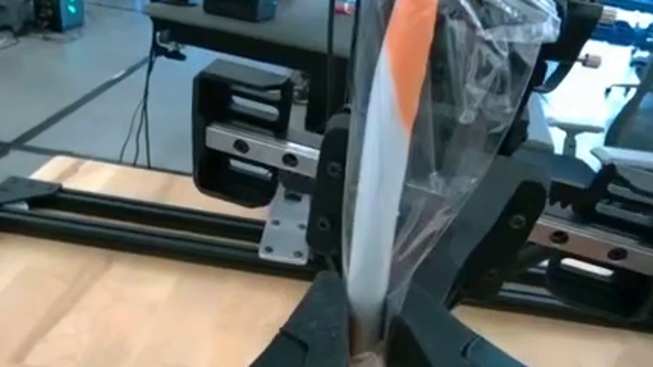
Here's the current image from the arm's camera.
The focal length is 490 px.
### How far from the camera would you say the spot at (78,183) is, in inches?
23.2 inches

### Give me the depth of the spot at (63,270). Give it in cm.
45.7 centimetres

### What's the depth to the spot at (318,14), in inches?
41.0 inches

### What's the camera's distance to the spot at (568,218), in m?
0.177 metres

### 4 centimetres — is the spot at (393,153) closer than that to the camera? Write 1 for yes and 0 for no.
0

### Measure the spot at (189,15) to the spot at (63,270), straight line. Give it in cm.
60.6 centimetres

